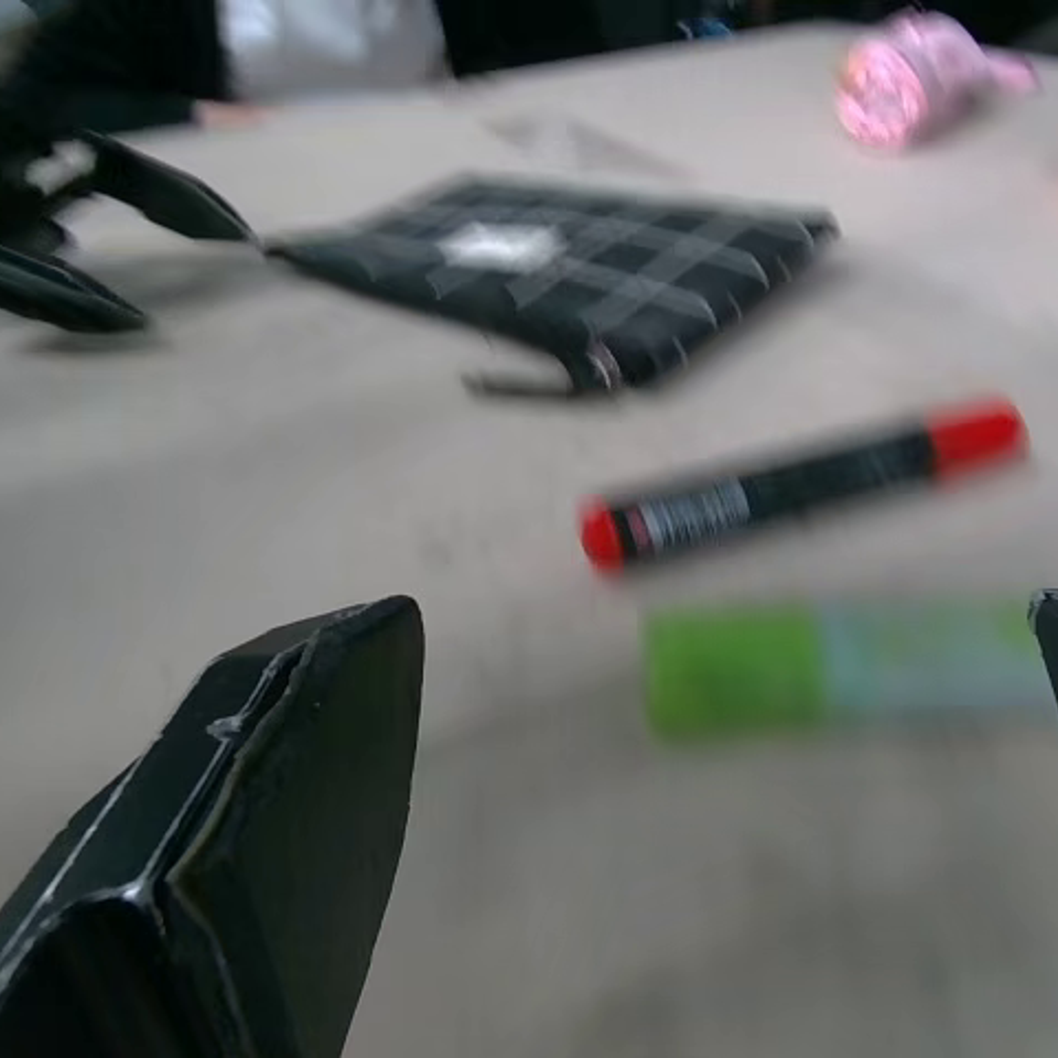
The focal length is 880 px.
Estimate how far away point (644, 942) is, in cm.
13.6
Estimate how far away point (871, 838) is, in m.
0.15
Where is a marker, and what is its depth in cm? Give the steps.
Location: (803, 488)
Endpoints: (795, 453), (811, 515)
Apparent span = √((811 − 795)² + (515 − 453)²) = 64 px
Real span ≈ 1.6 cm
Distance from the camera = focal length × real span ÷ apparent span = 880 × 1.6 ÷ 64 = 22.0 cm
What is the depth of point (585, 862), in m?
0.15
